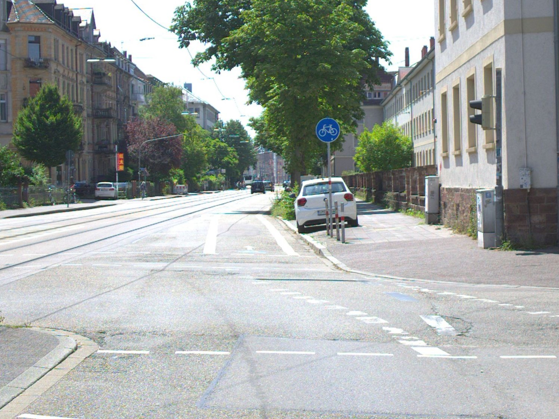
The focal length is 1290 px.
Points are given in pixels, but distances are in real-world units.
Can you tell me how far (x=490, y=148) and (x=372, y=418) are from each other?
19.1 m

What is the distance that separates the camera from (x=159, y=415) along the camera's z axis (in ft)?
27.9

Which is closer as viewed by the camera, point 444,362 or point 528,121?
point 444,362

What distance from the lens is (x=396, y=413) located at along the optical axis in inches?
341

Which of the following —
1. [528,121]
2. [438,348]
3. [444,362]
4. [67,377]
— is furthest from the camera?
[528,121]

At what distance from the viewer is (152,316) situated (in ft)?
46.4

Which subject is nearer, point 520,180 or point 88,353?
point 88,353

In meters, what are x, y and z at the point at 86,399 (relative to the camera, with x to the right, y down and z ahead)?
(-1.36, 1.33, 9.07)

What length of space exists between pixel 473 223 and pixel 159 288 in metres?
12.7

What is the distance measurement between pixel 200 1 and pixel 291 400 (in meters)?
53.6

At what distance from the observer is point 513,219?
76.4ft

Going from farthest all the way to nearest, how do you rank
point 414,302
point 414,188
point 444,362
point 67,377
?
point 414,188 → point 414,302 → point 444,362 → point 67,377

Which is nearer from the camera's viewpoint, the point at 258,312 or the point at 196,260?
the point at 258,312

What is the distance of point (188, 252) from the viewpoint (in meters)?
26.6

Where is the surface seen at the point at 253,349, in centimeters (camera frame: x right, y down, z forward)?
(-23, 123, 1137)

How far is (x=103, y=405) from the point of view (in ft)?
29.0

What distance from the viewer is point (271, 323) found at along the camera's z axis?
13.6 metres

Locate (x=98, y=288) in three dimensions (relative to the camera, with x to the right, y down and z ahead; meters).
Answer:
(-2.49, 1.08, 17.75)

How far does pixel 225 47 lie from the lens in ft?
211

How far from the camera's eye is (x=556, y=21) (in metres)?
22.9

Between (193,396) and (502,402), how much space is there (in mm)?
2192

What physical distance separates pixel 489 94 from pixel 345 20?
1047 inches

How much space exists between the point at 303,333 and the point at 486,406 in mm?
4033
